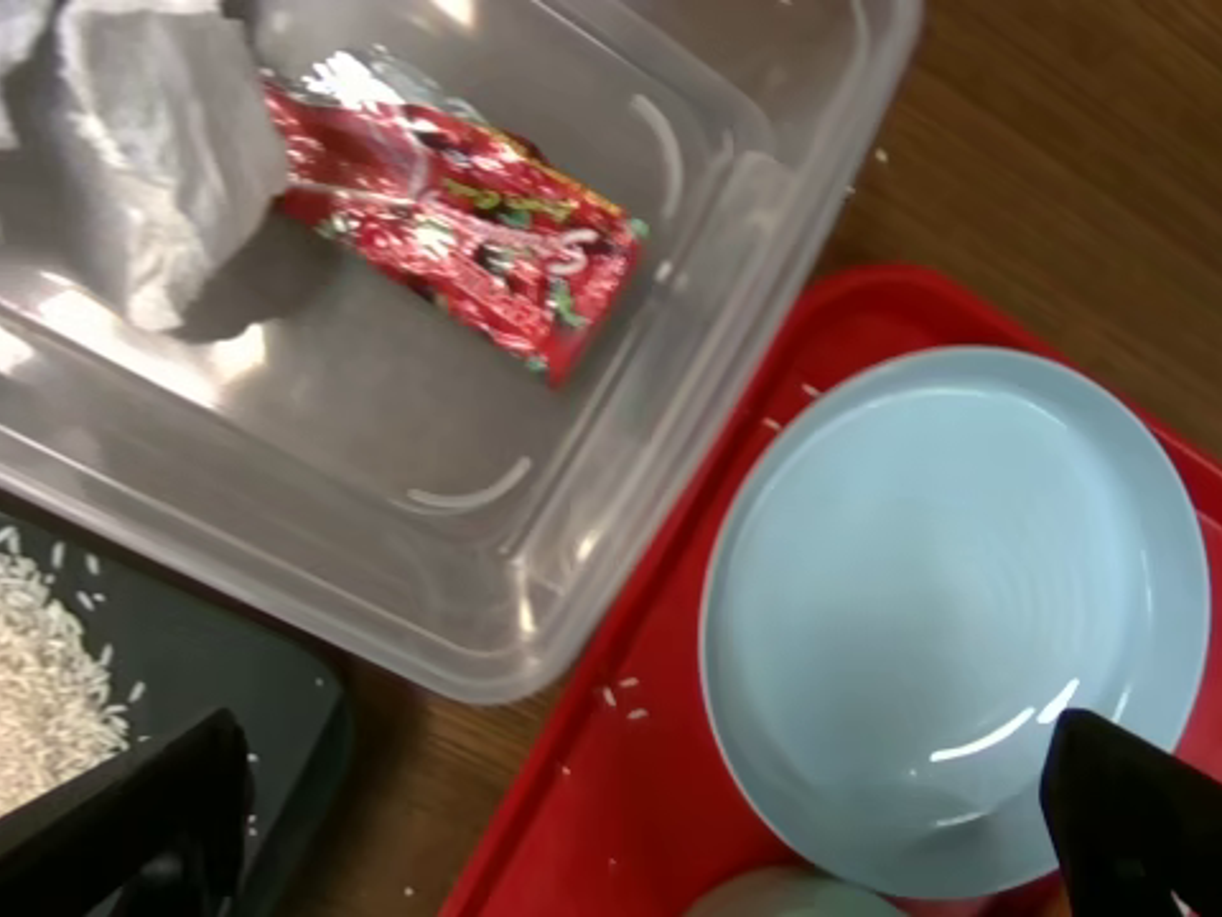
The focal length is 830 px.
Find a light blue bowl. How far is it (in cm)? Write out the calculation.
Location: (961, 589)
Endpoints: (759, 812), (1140, 423)
Size in pixels = sqrt((1140 - 759)**2 + (812 - 423)**2) = 545 px
Physical size ~ 18.6 cm
Depth = focal length * physical size / size in pixels = 830 * 18.6 / 545 = 28.3 cm
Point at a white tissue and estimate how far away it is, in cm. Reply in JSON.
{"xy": [179, 169], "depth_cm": 21.1}
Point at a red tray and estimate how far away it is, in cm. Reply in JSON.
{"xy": [627, 829], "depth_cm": 27.9}
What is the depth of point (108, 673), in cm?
24.7
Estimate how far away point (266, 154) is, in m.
0.22
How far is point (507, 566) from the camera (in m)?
0.27
